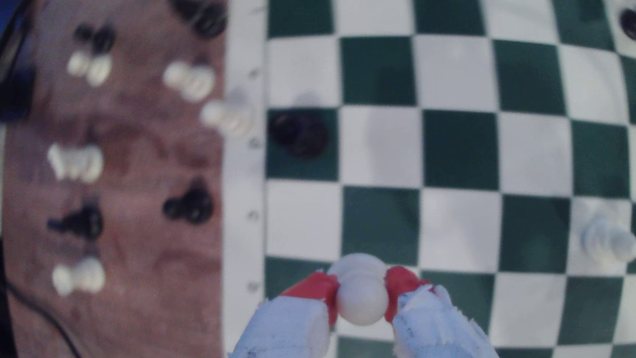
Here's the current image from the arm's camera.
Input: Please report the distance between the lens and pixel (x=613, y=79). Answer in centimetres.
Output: Roughly 18.2 cm from the viewpoint.
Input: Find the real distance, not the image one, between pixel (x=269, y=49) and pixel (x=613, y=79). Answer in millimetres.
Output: It's about 179 mm.
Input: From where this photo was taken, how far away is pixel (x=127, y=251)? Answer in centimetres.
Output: I'd estimate 23.8 cm.
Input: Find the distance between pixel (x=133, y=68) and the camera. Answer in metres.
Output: 0.241 m from the camera.
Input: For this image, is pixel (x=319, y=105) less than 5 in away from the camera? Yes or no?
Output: no
